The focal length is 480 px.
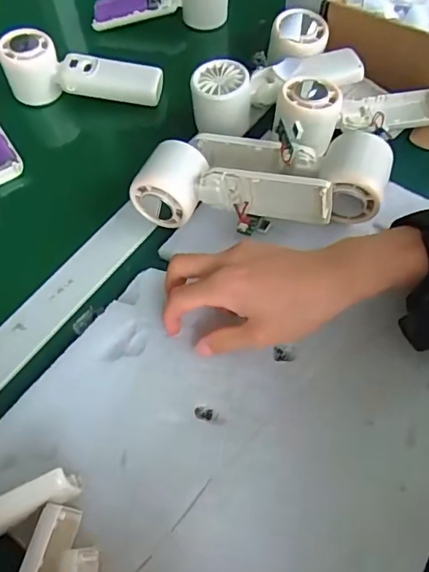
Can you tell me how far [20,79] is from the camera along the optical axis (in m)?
0.512

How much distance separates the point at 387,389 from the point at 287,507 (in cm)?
10.9

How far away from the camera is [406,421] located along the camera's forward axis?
0.331 m

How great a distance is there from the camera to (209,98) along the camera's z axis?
0.447 meters

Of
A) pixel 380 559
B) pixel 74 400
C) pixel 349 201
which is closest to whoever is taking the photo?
pixel 380 559

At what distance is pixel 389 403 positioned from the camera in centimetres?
33.9

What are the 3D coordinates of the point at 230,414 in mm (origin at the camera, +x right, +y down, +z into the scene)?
(12, 93, 345)

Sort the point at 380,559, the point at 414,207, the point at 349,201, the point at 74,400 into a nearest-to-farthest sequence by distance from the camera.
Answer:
the point at 380,559, the point at 74,400, the point at 349,201, the point at 414,207

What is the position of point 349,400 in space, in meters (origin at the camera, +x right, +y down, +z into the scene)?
(0.096, 0.083, 0.345)

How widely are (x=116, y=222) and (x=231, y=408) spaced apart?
0.199 metres

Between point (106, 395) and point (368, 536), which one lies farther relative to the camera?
point (106, 395)

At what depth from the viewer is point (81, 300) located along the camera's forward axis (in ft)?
1.333

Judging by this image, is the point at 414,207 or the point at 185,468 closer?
the point at 185,468

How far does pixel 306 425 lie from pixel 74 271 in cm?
22.9

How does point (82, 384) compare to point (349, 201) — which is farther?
point (349, 201)

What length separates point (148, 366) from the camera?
363mm

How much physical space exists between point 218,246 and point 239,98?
14.1 centimetres

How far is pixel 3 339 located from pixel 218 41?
0.443m

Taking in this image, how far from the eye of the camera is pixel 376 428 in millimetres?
332

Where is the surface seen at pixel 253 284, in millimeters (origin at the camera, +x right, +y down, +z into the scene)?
(26, 0, 325)

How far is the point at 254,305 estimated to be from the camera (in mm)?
325

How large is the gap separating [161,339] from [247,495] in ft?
0.425

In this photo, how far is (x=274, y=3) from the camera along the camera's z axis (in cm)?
101.2
